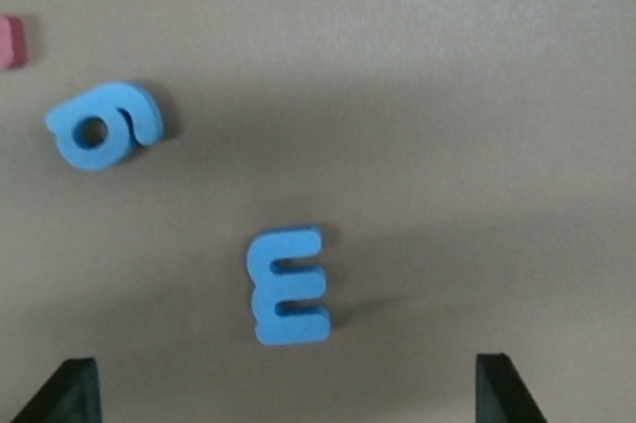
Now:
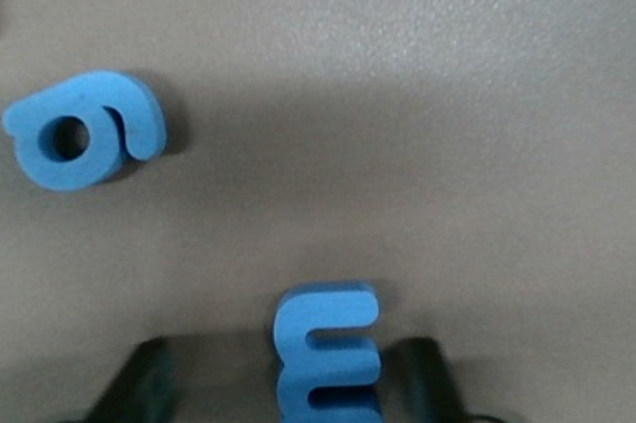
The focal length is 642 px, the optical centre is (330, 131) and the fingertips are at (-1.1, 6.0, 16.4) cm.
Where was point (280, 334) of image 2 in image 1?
[251, 265]
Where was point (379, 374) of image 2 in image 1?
[324, 290]
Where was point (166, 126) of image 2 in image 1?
[162, 120]
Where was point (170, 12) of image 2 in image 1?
[160, 37]
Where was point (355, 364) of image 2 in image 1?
[307, 283]
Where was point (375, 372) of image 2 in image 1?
[322, 289]
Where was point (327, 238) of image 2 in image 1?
[284, 195]
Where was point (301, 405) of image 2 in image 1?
[270, 314]
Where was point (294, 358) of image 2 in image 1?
[263, 281]
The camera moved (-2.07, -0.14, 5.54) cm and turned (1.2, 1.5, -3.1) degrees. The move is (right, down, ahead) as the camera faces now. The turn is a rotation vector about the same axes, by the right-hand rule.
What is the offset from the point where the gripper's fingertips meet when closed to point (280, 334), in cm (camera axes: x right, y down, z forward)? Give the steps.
Match in image 1: (251, 265)
Lens distortion: small
Corrected for the turn = (251, 265) rotated by (-1.2, -1.5, 3.1) degrees = (226, 275)
Parallax in y = 275 - 334 = -59 px
Pixels from centre = 275 - 131 = 144 px
Depth = (focal length × move down - pixels from centre × move ahead) / parallax = (642 × (-0.14) - 144 × 5.54) / (-59) = (-89.88 - 797.76) / (-59) = -887.64 / (-59) = 15.0 cm
Right of the camera = (x - centre x) × depth / focal length = (280 - 330) × 15.0 / 642 = -1.2 cm
Down from the camera = (y - centre y) × depth / focal length = (334 - 131) × 15.0 / 642 = 4.7 cm
From the fingertips = (right, down, depth) - fingertips = (-1.2, 4.7, 15.0) - (-1.1, 6.0, 16.4) = (-0.1, -1.3, -1.4) cm
Between the fingers? maybe
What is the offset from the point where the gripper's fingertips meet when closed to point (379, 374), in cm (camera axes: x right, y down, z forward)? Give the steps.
Match in image 1: (324, 290)
Lens distortion: small
Corrected for the turn = (324, 290) rotated by (-1.2, -1.5, 3.1) degrees = (298, 303)
Parallax in x = 298 - 379 = -81 px
Pixels from centre = 298 - 330 = -32 px
Depth = (focal length × move right - pixels from centre × move ahead) / parallax = (642 × (-2.07) - (-32) × 5.54) / (-81) = (-1328.94 - (-177.28)) / (-81) = -1151.66 / (-81) = 14.2 cm
Right of the camera = (x - centre x) × depth / focal length = (379 - 330) × 14.2 / 642 = 1.1 cm
Down from the camera = (y - centre y) × depth / focal length = (374 - 131) × 14.2 / 642 = 5.4 cm
From the fingertips = (right, down, depth) - fingertips = (1.1, 5.4, 14.2) - (-1.1, 6.0, 16.4) = (2.2, -0.6, -2.2) cm
Between the fingers? maybe
